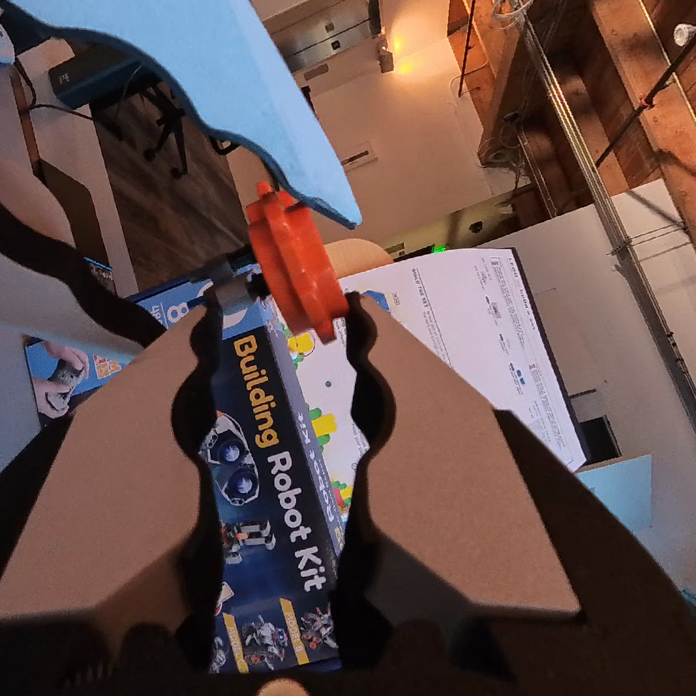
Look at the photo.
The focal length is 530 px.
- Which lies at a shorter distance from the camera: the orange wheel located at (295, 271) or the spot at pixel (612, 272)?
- It looks like the orange wheel located at (295, 271) is nearer.
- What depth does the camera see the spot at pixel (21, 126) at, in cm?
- 55.6cm.
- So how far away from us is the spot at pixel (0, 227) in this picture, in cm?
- Somewhere near 10.5cm.
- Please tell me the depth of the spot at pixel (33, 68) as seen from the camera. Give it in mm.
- Maybe 623mm.
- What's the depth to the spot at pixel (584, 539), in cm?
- Its depth is about 7.5cm.
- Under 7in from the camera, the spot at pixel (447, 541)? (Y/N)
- Y
